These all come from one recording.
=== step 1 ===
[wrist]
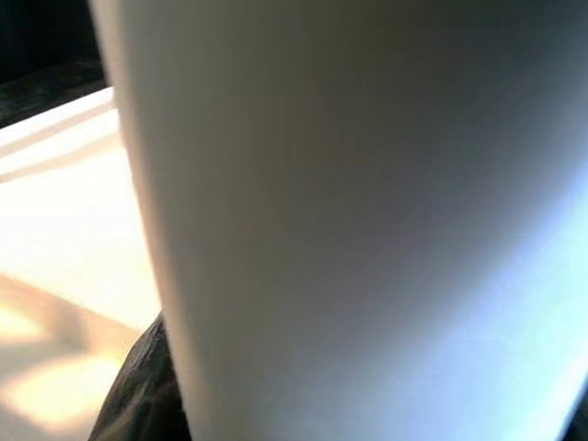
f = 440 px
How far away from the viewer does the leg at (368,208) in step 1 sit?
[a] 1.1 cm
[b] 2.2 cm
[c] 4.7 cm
[c]
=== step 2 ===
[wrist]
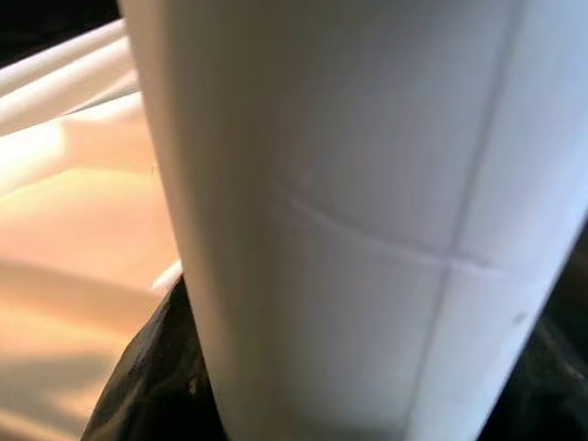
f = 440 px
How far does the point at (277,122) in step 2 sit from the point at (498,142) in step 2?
2.2 cm.
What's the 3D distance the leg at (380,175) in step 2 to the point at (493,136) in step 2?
1.2 cm.
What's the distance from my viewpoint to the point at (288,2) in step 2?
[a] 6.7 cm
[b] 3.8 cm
[b]
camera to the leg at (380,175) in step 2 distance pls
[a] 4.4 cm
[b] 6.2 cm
[a]
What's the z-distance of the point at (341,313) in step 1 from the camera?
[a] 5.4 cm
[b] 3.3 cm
[a]
